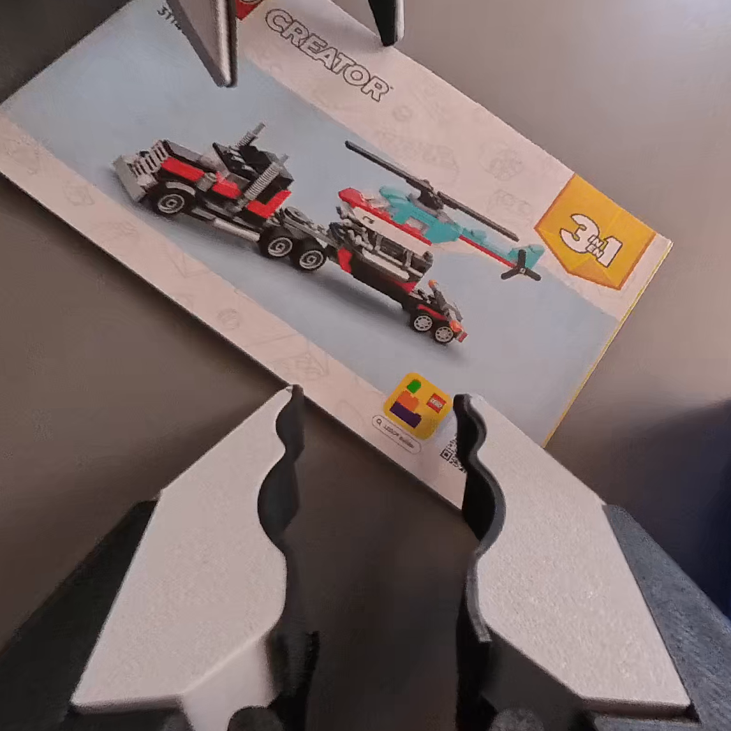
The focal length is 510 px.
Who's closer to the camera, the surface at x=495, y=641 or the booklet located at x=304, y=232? surface at x=495, y=641
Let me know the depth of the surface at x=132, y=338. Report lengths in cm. 15.9
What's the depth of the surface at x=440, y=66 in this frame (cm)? 20.8
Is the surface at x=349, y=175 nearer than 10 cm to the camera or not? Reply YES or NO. NO
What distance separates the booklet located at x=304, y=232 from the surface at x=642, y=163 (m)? 0.131
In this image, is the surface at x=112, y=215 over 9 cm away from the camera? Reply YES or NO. YES
